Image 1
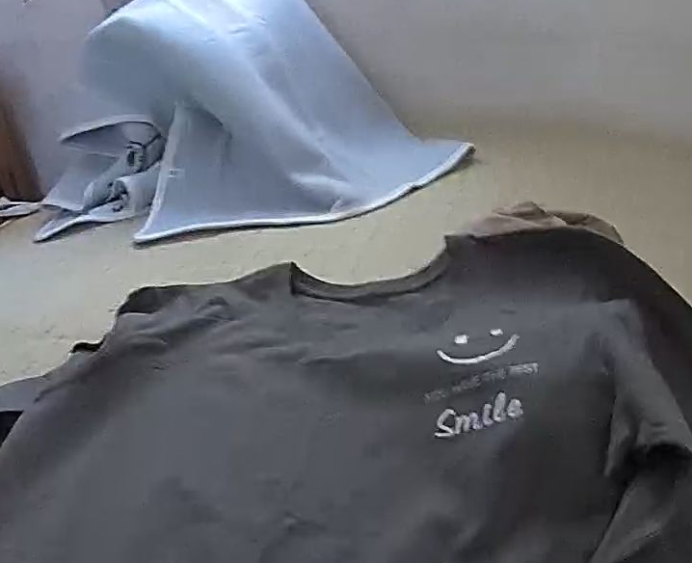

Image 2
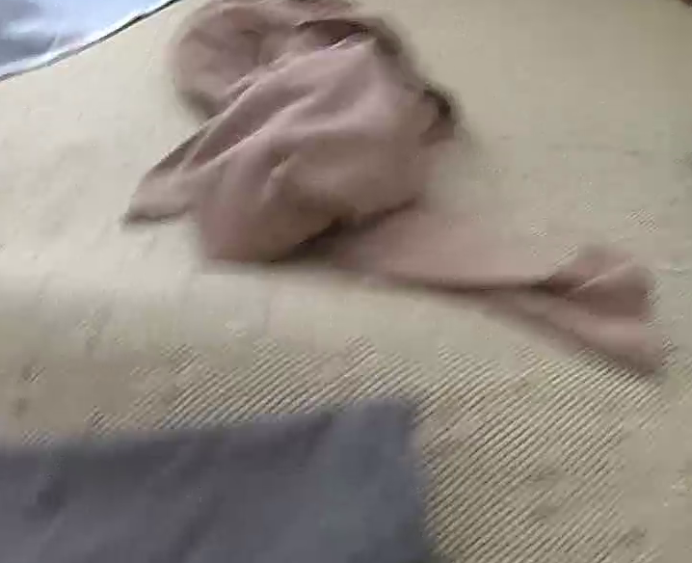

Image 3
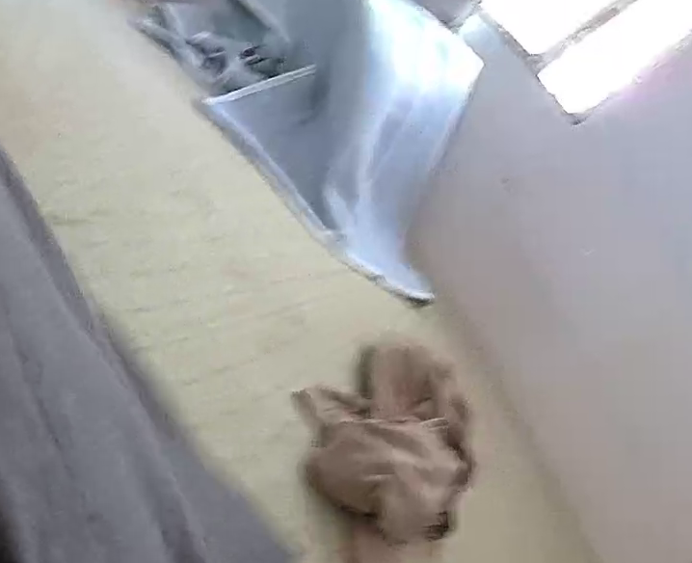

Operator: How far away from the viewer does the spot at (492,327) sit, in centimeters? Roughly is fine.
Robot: About 141 centimeters from the camera.
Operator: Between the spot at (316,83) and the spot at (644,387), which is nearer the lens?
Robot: I'd say the spot at (316,83).
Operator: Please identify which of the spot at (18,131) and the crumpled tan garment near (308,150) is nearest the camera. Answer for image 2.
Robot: The crumpled tan garment near (308,150) is closer to the camera.
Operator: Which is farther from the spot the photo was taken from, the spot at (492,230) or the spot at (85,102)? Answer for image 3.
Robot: The spot at (492,230) lies farther out.
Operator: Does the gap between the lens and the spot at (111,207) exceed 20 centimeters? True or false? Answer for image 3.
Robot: True.
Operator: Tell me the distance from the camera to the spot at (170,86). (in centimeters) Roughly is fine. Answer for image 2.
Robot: 49 centimeters, roughly.
